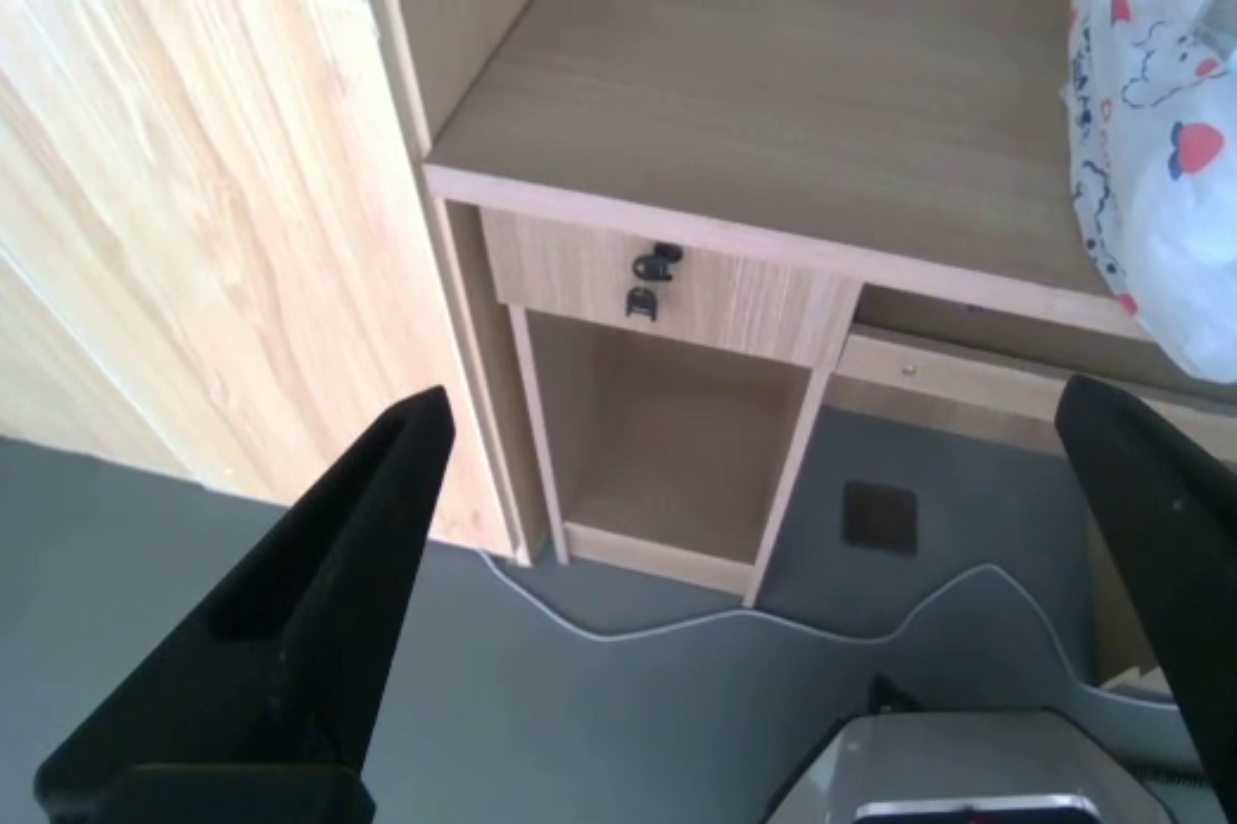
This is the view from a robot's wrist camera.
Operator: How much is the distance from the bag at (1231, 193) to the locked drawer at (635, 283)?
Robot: ~36.5 cm
